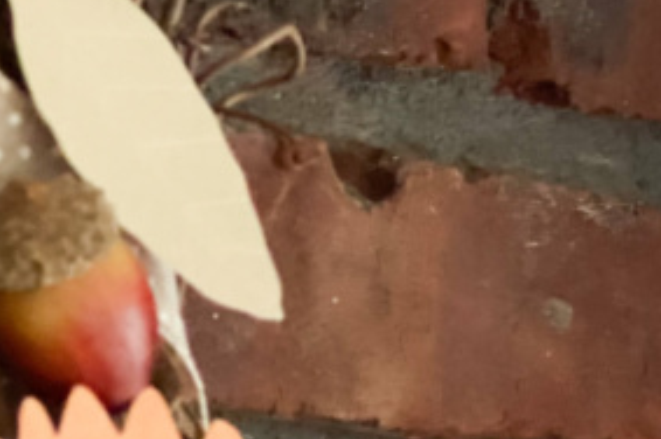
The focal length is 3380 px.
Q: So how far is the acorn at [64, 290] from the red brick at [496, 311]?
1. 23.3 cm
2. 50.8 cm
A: 1.
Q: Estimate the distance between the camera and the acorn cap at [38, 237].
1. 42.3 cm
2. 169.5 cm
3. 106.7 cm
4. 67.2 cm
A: 4.
